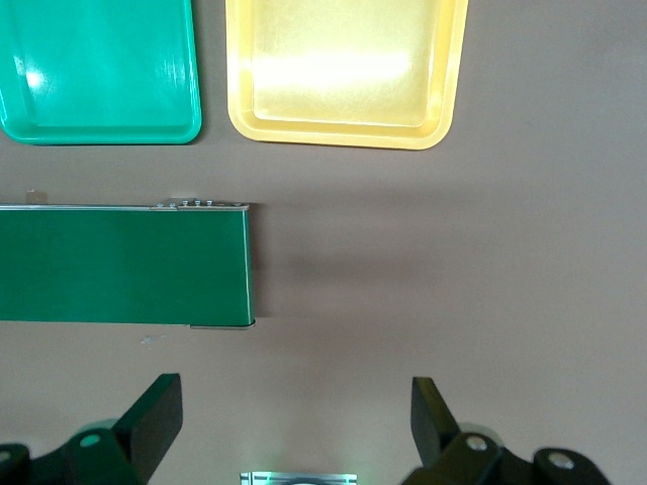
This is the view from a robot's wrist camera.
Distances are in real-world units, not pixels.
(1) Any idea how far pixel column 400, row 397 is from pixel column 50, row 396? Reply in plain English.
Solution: Estimated: 0.564 m.
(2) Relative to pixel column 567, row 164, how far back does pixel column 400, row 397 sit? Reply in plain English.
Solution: 0.112 m, approximately.
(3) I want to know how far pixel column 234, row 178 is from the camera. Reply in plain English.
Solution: Approximately 0.513 m.
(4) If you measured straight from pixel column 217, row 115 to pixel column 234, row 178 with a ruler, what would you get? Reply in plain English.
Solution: Straight line: 0.080 m.
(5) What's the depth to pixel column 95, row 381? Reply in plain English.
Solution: Close to 0.616 m.
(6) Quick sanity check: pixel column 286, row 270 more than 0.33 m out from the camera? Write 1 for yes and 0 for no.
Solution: 1
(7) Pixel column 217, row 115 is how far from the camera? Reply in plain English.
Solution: 0.491 m, roughly.
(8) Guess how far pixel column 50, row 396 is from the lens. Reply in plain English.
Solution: Approximately 0.628 m.
